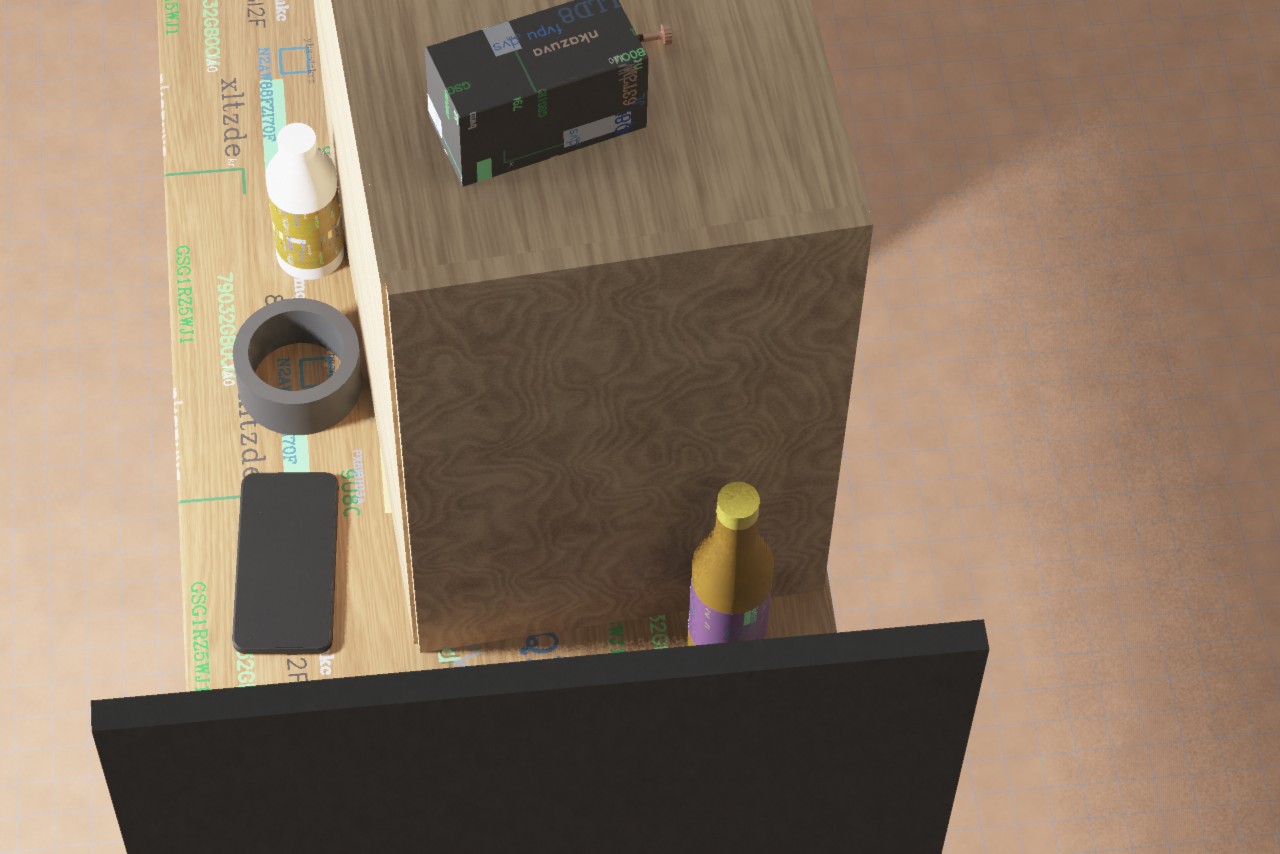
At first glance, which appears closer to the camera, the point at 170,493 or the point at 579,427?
the point at 579,427

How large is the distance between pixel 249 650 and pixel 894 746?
26.39 inches

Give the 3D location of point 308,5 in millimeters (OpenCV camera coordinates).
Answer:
(-288, -366, 2829)

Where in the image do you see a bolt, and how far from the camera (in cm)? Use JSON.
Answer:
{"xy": [658, 35], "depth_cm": 218.0}

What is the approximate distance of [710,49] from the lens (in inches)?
86.08

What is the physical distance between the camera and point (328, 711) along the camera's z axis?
73.92 inches

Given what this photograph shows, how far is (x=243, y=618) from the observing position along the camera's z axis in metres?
2.507

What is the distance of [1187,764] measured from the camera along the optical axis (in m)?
3.447

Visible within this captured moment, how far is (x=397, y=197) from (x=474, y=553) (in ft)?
1.188

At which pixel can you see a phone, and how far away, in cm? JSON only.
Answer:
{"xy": [286, 563], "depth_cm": 253.2}

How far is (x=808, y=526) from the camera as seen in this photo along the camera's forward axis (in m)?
2.446

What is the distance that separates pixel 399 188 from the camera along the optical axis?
83.58 inches

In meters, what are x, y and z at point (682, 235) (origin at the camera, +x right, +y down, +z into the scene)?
(0.027, -0.124, 2.107)

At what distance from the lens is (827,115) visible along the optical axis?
2159 mm

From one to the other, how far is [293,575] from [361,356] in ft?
0.695

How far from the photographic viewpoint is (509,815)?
2027 millimetres

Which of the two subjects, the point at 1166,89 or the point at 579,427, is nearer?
the point at 579,427

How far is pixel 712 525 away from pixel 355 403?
1.175 feet

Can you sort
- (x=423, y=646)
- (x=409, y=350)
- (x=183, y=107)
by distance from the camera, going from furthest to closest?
(x=183, y=107)
(x=423, y=646)
(x=409, y=350)
